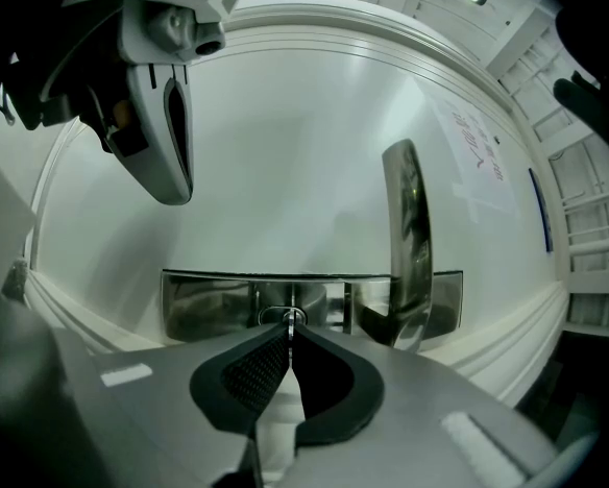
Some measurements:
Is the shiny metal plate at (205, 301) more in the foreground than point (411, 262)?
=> Nope
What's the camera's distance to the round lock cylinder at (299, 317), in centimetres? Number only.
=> 12.8
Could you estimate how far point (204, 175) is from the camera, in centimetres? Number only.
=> 14.2
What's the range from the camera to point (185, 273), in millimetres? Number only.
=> 125
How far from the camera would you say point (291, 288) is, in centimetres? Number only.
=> 12.2
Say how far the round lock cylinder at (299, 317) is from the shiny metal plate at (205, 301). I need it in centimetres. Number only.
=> 8.3
